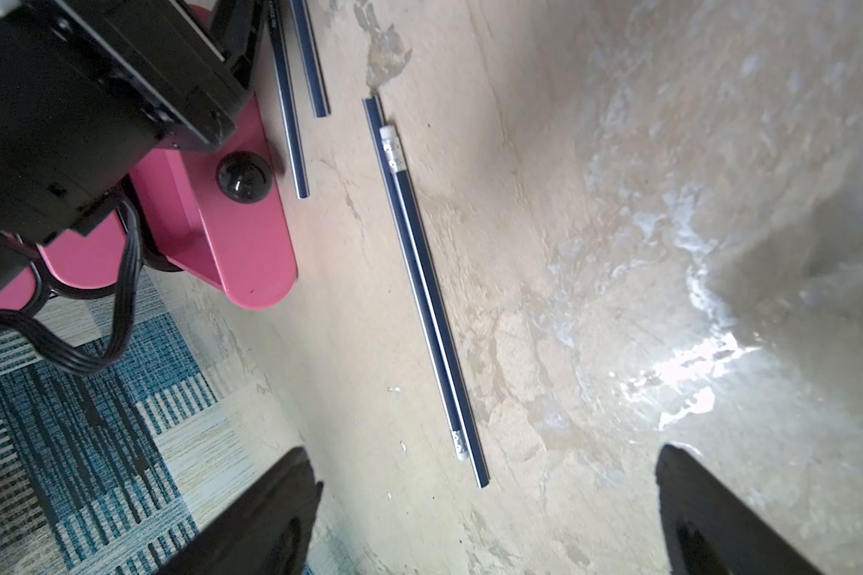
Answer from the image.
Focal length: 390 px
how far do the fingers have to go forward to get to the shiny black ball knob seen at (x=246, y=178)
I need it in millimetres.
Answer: Roughly 168 mm.
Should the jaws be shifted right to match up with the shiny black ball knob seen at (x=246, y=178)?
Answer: no
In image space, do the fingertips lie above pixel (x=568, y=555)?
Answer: Yes.
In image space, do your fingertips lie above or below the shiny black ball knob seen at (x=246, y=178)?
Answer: Below.
